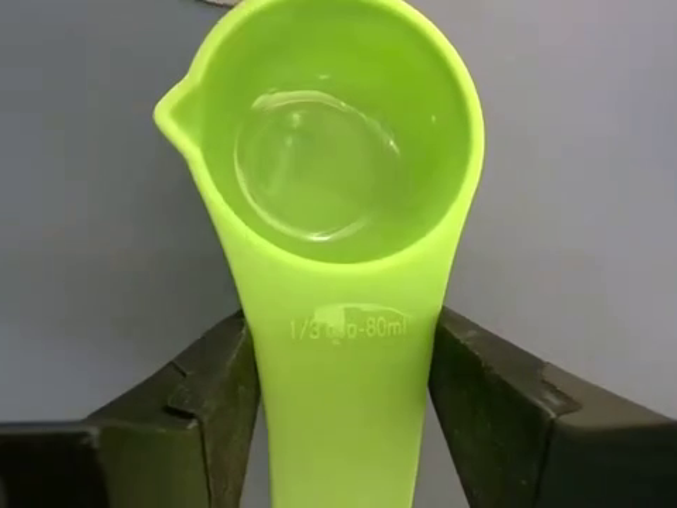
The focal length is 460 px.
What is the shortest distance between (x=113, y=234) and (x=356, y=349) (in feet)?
0.311

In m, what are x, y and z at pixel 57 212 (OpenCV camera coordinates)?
(-0.090, -0.013, 0.142)

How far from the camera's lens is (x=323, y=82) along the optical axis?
102 mm

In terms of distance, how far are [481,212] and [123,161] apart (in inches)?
4.92

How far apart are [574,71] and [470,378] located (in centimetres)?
14.8

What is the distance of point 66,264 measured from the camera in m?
0.141

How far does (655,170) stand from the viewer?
18.4cm

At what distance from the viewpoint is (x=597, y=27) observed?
185 mm

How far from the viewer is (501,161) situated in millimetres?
172

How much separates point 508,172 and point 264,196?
0.339ft

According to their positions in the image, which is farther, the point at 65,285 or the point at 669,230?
the point at 669,230

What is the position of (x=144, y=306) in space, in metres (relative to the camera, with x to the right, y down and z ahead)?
(-0.062, 0.017, 0.144)

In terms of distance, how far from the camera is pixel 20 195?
14.0 cm

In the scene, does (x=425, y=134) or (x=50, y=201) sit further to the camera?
(x=50, y=201)

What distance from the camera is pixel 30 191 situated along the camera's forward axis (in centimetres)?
14.1

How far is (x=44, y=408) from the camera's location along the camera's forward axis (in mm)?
135

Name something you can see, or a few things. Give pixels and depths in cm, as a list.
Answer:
- green cup [327, 155]: 11.0 cm

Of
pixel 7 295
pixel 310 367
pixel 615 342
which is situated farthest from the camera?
pixel 615 342
